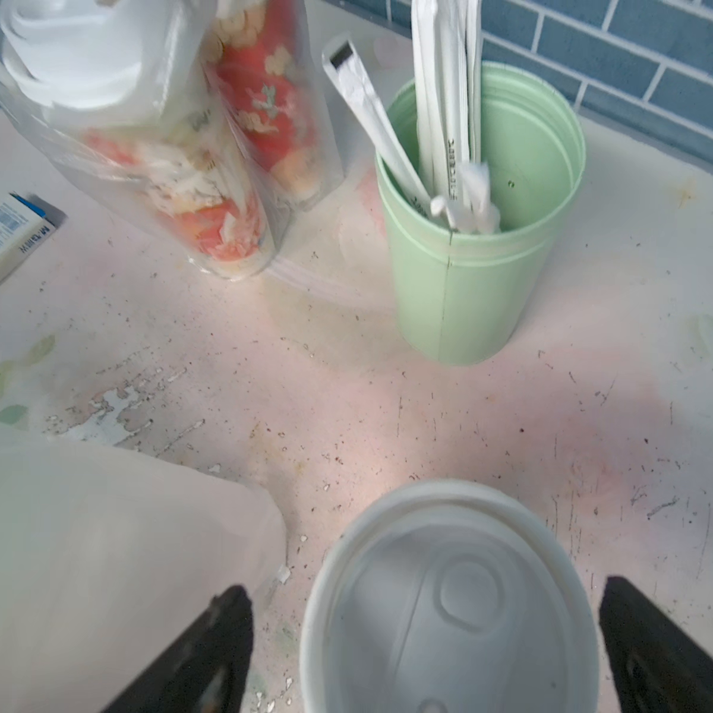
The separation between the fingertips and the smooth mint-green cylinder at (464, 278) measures one hundred fifty-four millimetres.
